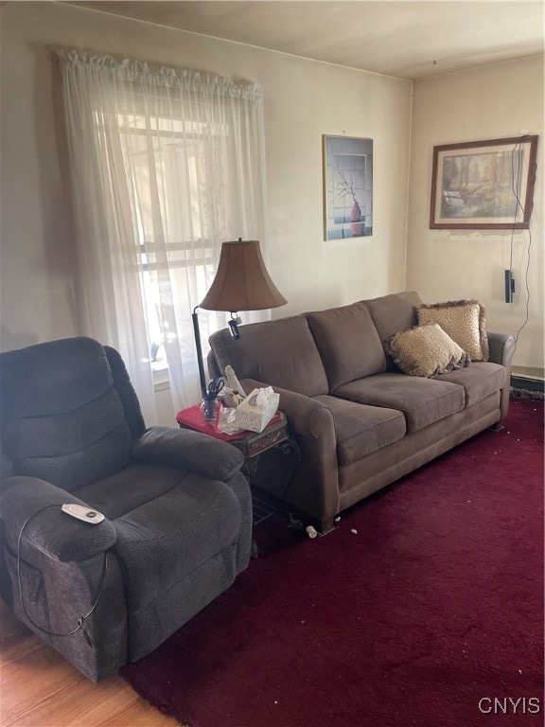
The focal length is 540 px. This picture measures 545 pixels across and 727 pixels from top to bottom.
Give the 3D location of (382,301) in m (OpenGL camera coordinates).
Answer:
(0.77, 0.43, -3.74)

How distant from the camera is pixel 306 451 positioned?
8.07 ft

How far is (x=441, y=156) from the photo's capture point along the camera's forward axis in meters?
4.52

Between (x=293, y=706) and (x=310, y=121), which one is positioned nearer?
(x=293, y=706)

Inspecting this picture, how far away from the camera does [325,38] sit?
10.7 feet

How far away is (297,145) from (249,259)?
1.65 metres

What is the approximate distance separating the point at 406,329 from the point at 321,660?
2359mm

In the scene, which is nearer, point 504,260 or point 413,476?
point 413,476

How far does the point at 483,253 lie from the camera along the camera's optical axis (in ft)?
14.6

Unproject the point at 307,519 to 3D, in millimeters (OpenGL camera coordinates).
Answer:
(169, -760, -2621)

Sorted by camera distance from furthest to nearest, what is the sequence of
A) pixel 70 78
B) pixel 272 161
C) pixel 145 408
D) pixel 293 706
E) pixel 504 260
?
pixel 504 260, pixel 272 161, pixel 145 408, pixel 70 78, pixel 293 706

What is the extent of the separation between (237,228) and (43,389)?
1.68m

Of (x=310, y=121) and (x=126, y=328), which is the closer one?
(x=126, y=328)

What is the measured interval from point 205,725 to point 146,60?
3063 mm

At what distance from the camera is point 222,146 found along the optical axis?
128 inches

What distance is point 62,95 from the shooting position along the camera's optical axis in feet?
8.45

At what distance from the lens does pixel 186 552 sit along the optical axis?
6.13ft

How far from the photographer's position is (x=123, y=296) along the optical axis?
9.46 ft

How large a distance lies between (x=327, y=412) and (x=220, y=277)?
2.68 feet

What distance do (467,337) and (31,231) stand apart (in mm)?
2723

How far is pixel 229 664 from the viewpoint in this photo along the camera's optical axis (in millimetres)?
1867

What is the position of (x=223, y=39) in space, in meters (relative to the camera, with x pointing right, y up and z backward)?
(-0.29, 1.95, -3.22)

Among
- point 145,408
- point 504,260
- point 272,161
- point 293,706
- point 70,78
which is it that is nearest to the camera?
point 293,706
